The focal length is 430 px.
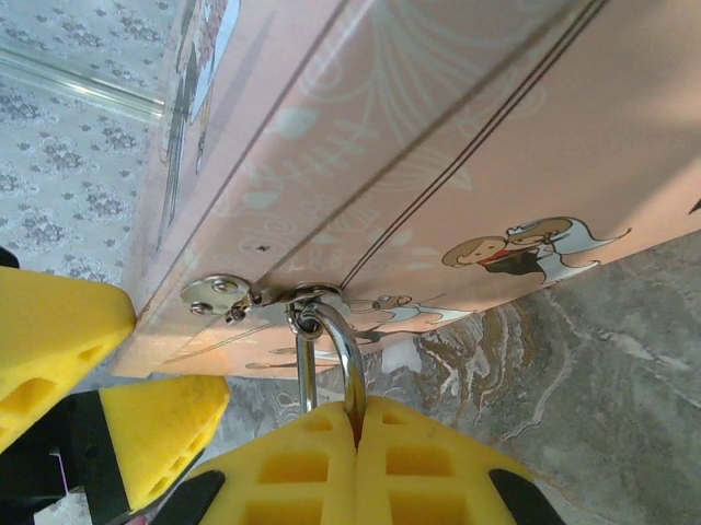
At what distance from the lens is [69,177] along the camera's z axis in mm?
605

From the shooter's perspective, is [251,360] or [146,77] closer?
[251,360]

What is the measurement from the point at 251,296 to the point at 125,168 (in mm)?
664

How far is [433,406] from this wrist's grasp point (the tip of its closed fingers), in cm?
4.8

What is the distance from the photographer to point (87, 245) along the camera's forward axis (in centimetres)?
59.6

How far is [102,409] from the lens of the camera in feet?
0.63

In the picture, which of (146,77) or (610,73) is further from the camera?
(146,77)

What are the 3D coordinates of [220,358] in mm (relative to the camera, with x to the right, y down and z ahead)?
(-43, 31, 138)

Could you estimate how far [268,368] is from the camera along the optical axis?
0.514 feet

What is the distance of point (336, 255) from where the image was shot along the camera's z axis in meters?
0.08

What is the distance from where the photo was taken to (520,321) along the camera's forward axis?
0.11 meters

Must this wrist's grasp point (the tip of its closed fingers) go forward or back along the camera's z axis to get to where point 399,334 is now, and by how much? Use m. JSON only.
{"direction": "forward", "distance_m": 0.043}

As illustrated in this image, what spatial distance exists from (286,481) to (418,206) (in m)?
0.05

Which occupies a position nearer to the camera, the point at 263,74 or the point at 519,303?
the point at 263,74

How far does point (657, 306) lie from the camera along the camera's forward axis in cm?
8.7

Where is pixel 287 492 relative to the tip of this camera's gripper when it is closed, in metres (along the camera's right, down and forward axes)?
(-0.010, -0.003, -0.034)

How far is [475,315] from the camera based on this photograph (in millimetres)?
126

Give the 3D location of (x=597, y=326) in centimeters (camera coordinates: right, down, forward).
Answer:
(5.6, 1.5, 9.7)

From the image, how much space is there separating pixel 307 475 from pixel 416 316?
0.193ft

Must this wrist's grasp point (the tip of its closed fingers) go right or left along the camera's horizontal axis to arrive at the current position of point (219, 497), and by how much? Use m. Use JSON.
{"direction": "left", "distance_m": 0.019}

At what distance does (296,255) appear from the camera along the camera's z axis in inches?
2.97

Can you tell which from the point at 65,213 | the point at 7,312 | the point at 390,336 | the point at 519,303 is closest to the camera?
the point at 7,312

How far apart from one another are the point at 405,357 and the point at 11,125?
0.69 m

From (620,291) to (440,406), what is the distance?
0.06m

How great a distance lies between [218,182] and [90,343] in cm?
6.8

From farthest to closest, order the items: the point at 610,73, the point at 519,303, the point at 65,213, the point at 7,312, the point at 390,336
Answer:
the point at 65,213 → the point at 390,336 → the point at 519,303 → the point at 7,312 → the point at 610,73

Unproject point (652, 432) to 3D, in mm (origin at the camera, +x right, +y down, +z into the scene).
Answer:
(59, 34, 84)
